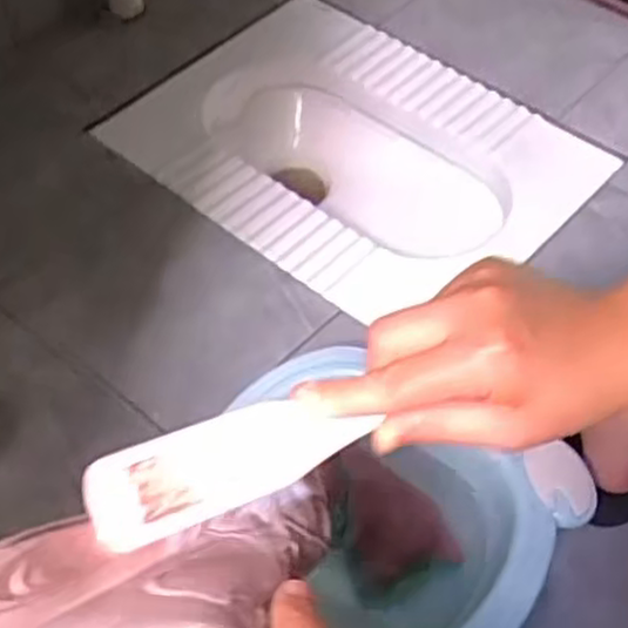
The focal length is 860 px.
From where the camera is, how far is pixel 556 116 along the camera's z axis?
1124 mm

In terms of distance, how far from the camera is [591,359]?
347mm

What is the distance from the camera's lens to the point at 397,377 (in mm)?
350

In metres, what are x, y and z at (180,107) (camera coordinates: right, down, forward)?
(-0.183, -0.280, 1.204)

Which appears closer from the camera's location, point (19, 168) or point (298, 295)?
point (298, 295)

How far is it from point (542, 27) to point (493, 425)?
0.99 meters

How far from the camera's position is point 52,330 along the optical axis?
36.74 inches

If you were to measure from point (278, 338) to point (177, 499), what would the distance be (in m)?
0.58

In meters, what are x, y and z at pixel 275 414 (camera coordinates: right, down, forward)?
(-0.016, 0.042, 0.356)

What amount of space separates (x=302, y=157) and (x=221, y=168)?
232mm

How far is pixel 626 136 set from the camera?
110.4 centimetres

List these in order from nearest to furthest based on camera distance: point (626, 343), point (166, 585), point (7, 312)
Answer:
1. point (166, 585)
2. point (626, 343)
3. point (7, 312)

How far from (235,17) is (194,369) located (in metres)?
0.81

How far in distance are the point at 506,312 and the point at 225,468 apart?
127 mm

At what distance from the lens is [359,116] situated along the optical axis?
48.97 inches

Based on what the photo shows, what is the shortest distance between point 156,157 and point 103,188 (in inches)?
7.09

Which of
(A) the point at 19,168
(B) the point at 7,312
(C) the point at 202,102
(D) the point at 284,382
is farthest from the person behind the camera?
(C) the point at 202,102

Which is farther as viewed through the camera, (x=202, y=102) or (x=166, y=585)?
(x=202, y=102)

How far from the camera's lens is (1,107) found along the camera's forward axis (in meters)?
1.13

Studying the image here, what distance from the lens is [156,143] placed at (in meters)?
1.16

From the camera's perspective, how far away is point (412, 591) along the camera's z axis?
0.73m

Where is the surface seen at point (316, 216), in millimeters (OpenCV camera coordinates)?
(2, -113, 1028)

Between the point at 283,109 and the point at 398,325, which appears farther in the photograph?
the point at 283,109
